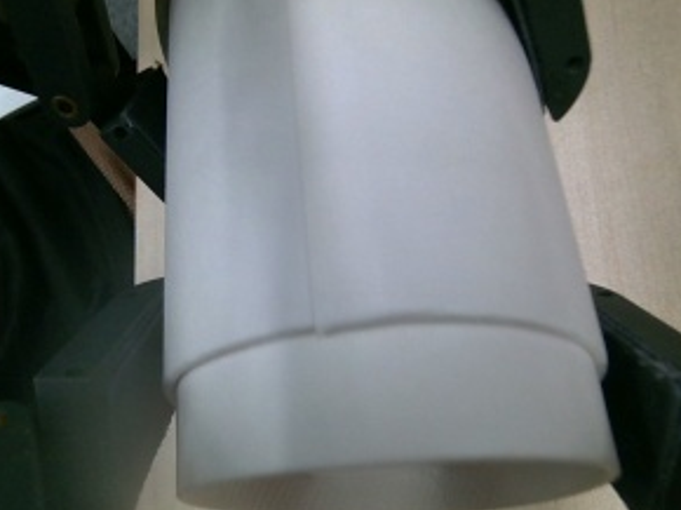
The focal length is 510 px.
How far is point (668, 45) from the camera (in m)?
0.145
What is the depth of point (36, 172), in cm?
29.3
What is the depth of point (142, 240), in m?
0.189
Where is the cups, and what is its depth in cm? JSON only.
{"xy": [383, 229], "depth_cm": 5.7}
